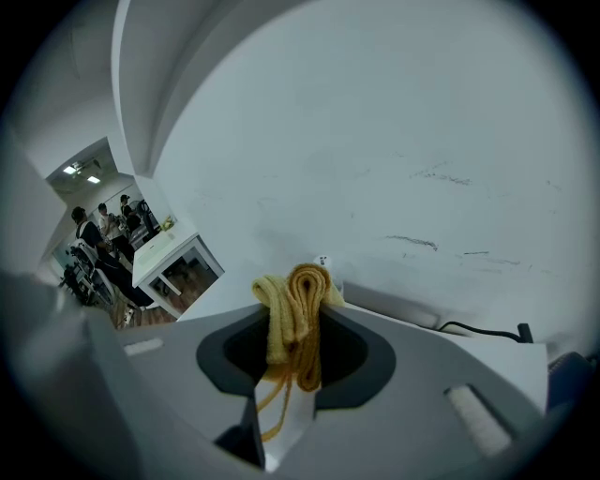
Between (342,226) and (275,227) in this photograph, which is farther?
(275,227)

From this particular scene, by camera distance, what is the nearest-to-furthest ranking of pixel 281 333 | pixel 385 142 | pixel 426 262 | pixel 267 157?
1. pixel 281 333
2. pixel 385 142
3. pixel 426 262
4. pixel 267 157

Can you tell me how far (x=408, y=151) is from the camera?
0.121 metres

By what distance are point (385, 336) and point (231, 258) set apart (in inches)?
32.68

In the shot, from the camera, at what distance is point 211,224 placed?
0.618m

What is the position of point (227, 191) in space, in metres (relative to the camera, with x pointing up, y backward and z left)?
(0.130, -0.367, 0.208)

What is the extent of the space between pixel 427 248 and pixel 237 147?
0.387m

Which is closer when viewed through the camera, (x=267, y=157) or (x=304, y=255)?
(x=267, y=157)

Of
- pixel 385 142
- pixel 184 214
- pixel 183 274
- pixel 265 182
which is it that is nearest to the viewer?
pixel 385 142

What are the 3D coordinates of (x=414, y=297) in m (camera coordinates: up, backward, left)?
(-0.122, -0.226, -0.231)

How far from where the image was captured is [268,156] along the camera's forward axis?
22.7 centimetres

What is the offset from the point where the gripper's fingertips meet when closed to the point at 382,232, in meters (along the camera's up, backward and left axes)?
(0.061, -0.090, -0.133)

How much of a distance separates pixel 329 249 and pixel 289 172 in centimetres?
16.7

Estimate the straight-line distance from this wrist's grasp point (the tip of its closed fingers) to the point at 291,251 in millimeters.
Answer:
257

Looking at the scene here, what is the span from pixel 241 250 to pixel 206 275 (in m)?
1.594

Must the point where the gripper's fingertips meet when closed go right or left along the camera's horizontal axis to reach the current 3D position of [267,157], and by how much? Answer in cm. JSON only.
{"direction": "left", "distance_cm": 5.1}

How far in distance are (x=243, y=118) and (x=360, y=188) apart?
0.783ft

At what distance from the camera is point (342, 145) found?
158 mm

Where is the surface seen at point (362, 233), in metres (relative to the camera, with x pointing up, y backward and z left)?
(0.005, -0.220, -0.102)

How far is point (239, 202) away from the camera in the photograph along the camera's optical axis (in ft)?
1.187

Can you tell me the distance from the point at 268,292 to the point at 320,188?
17.6 cm

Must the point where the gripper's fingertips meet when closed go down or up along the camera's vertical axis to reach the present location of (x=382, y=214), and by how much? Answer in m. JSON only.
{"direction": "up", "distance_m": 0.086}

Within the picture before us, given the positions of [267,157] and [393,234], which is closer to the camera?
[393,234]

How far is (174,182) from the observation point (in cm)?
64.0

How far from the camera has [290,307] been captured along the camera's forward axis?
3.43 inches

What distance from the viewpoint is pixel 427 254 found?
17.2 centimetres

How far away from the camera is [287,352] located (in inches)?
2.93
